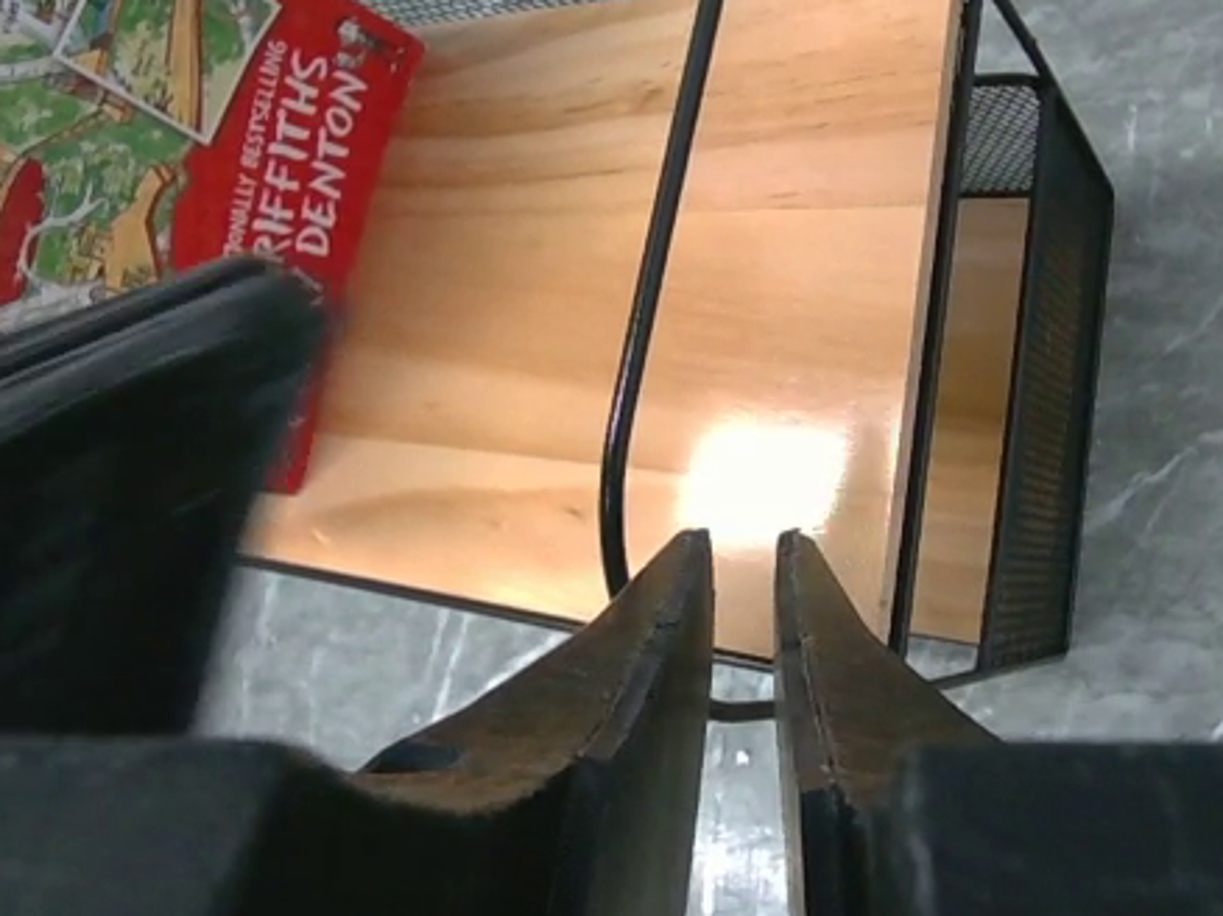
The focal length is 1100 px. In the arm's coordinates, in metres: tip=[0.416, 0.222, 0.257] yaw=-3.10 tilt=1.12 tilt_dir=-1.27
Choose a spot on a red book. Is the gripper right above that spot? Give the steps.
Red book: pixel (115, 96)
Spot straight below the gripper: (1112, 600)
Gap right in the picture ≈ -0.156 m
Gap up in the picture ≈ 0.105 m
Picture right, in the arm's axes = (cos(yaw), sin(yaw)) = (cos(-3.10), sin(-3.10)) = (-0.999, -0.042)
Picture up, in the arm's axes = (-sin(yaw), cos(yaw)) = (0.042, -0.999)
Move = gap right * picture right + gap up * picture up = -0.156 * (-0.999, -0.042) + 0.105 * (0.042, -0.999) = (0.160, -0.098) m
New position = tip + move = (0.416, 0.222) + (0.160, -0.098) = (0.576, 0.124) m
Distance to move = sqrt(0.160^2 + (-0.098)^2) = 0.188 m
Lined up (within 0.02 m)? 0.188 >= 0.02, so no
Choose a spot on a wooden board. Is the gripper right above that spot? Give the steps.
Wooden board: pixel (512, 210)
Spot straight below the gripper: (1112, 600)
Gap right in the picture ≈ -0.107 m
Gap up in the picture ≈ 0.095 m
Picture right, in the arm's axes = (cos(yaw), sin(yaw)) = (cos(-3.10), sin(-3.10)) = (-0.999, -0.042)
Picture up, in the arm's axes = (-sin(yaw), cos(yaw)) = (0.042, -0.999)
Move = gap right * picture right + gap up * picture up = -0.107 * (-0.999, -0.042) + 0.095 * (0.042, -0.999) = (0.111, -0.090) m
New position = tip + move = (0.416, 0.222) + (0.111, -0.090) = (0.527, 0.132) m
Distance to move = sqrt(0.111^2 + (-0.090)^2) = 0.143 m
Lined up (within 0.02 m)? 0.143 >= 0.02, so no
